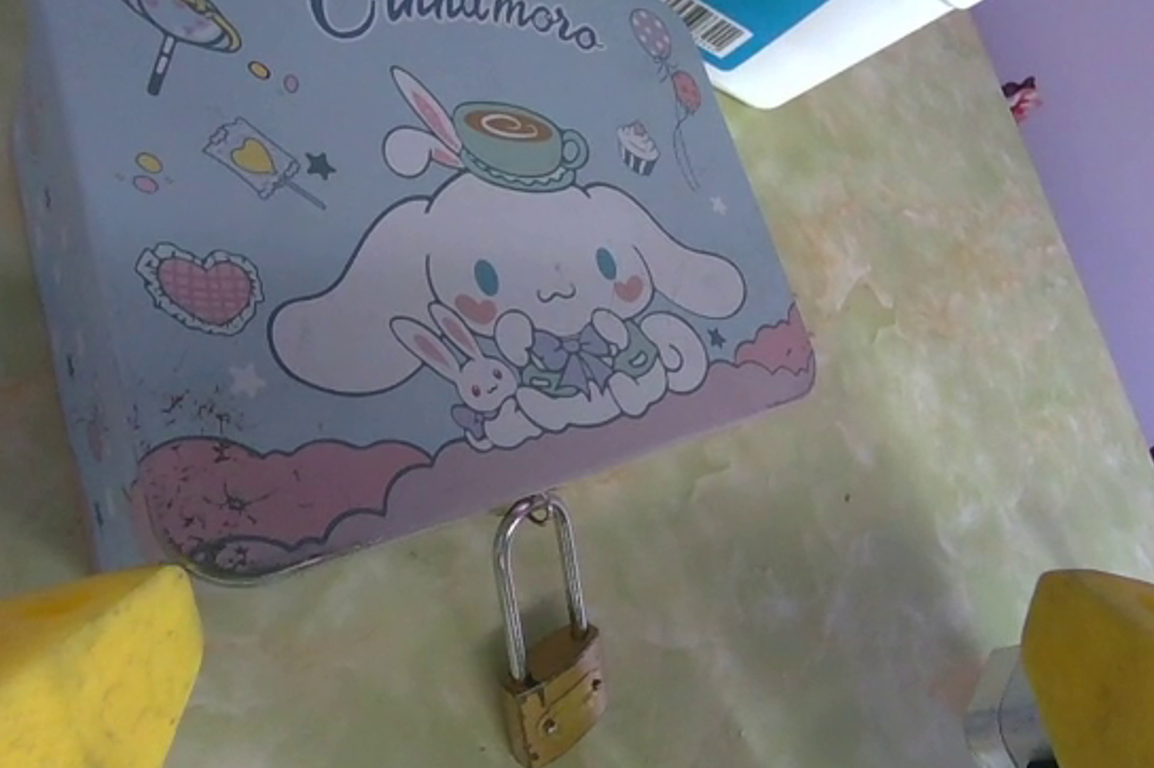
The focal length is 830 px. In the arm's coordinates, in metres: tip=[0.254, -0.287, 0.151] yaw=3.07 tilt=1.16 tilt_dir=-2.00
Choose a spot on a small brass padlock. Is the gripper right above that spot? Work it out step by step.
Small brass padlock: pixel (551, 682)
Where the gripper would land: (240, 659)
Offset right in the image ≈ 0.071 m
Offset up in the image ≈ -0.001 m
Image right, in the arm's axes = (cos(yaw), sin(yaw)) = (cos(3.07), sin(3.07)) = (-0.997, 0.072)
Image up, in the arm's axes = (-sin(yaw), cos(yaw)) = (-0.072, -0.997)
Move = offset right * image right + offset up * image up = 0.071 * (-0.997, 0.072) + (-0.001) * (-0.072, -0.997) = (-0.071, 0.006) m
Target = tip + move = (0.254, -0.287) + (-0.071, 0.006) = (0.183, -0.281) m
Length of the move = sqrt((-0.071)^2 + 0.006^2) = 0.071 m
Lined up (within 0.02 m)? 0.071 >= 0.02, so no
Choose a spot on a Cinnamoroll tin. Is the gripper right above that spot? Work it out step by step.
Cinnamoroll tin: pixel (409, 238)
Where the gripper would land: (240, 659)
Offset right in the image ≈ -0.005 m, ignoring height (the point only appears right of the landing spot because of the viewpoint)
Offset up in the image ≈ 0.074 m
Image right, in the arm's axes = (cos(yaw), sin(yaw)) = (cos(3.07), sin(3.07)) = (-0.997, 0.072)
Image up, in the arm's axes = (-sin(yaw), cos(yaw)) = (-0.072, -0.997)
Move = offset right * image right + offset up * image up = -0.005 * (-0.997, 0.072) + 0.074 * (-0.072, -0.997) = (0.000, -0.074) m
Target = tip + move = (0.254, -0.287) + (0.000, -0.074) = (0.254, -0.361) m
Length of the move = sqrt(0.000^2 + (-0.074)^2) = 0.074 m
Lined up (within 0.02 m)? 0.074 >= 0.02, so no
